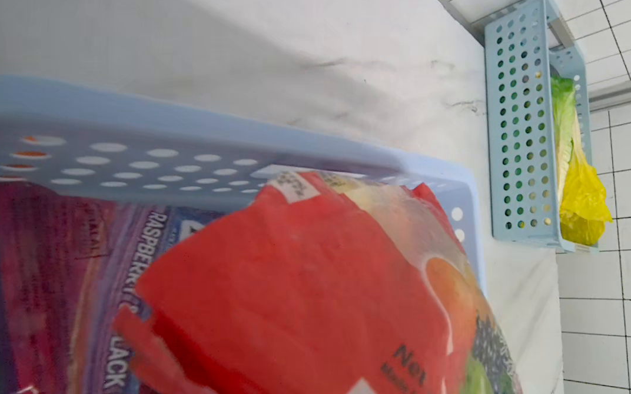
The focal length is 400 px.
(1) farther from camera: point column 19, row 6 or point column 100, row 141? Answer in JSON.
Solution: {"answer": "point column 19, row 6"}
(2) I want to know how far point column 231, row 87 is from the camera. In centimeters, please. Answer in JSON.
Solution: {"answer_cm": 25.3}
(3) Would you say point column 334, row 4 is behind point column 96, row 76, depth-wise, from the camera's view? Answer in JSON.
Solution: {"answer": true}
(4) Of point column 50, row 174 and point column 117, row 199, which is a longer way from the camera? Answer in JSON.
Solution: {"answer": "point column 117, row 199"}
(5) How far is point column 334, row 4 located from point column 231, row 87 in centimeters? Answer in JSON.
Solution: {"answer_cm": 12.4}
